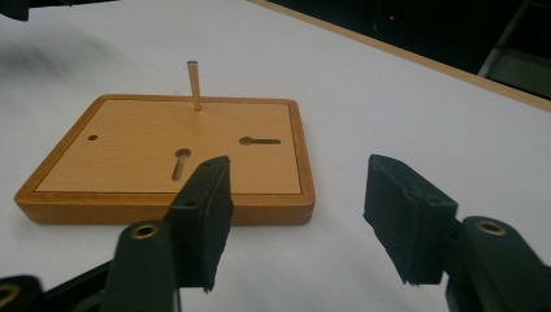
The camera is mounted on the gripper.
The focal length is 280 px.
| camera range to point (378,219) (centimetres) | 9.0 |
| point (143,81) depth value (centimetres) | 30.6 |
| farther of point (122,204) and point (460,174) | point (460,174) |
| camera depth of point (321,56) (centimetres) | 39.5 |
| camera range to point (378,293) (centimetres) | 15.4 |
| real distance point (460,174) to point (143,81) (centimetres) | 31.9 |
